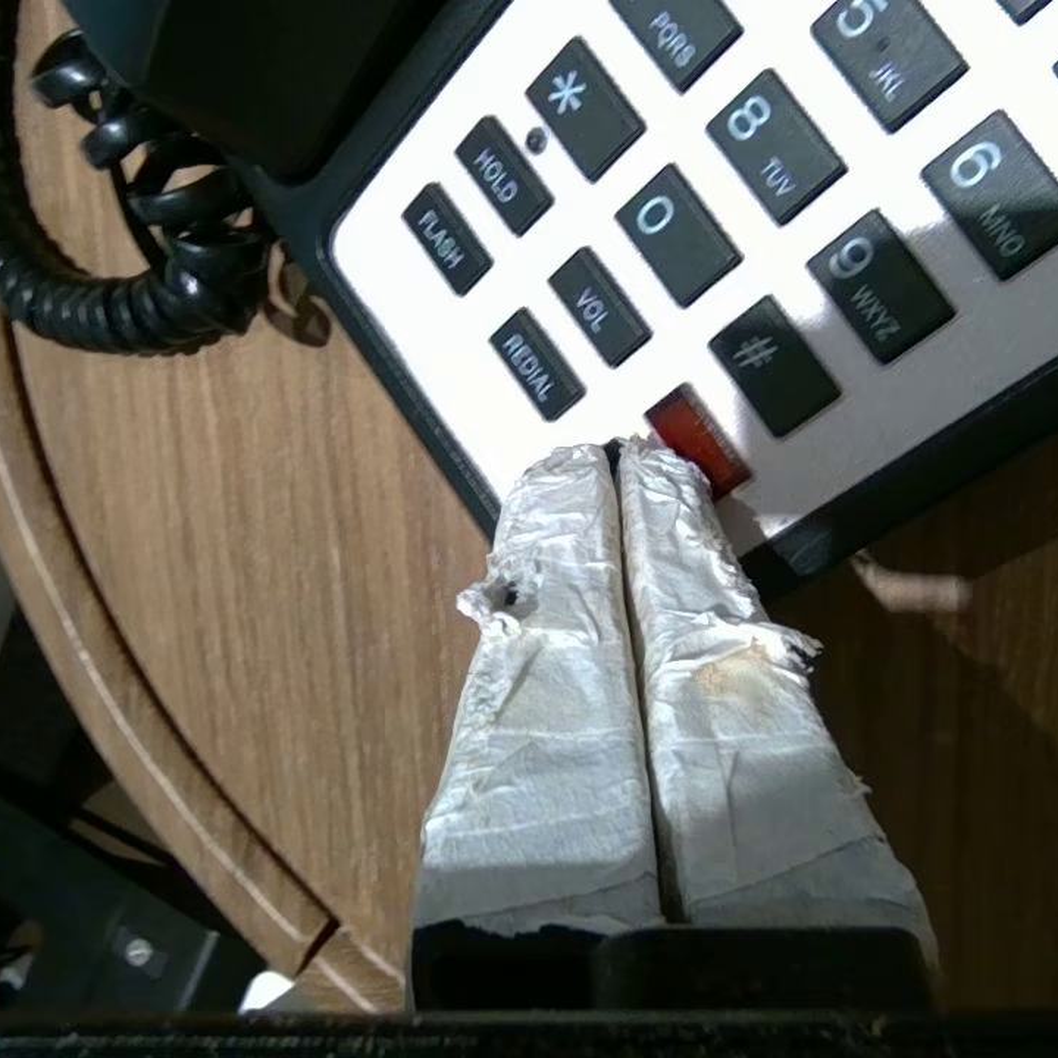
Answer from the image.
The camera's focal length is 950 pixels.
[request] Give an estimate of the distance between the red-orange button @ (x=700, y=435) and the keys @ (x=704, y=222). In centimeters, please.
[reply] 2.8cm
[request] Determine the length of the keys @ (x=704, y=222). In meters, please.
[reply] My estimate is 0.015m.
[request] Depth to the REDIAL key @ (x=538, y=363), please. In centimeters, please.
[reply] That's 13.7cm.
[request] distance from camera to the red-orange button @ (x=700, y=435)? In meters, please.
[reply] Somewhere near 0.128m.
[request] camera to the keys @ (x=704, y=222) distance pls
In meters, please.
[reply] The depth is 0.120m.
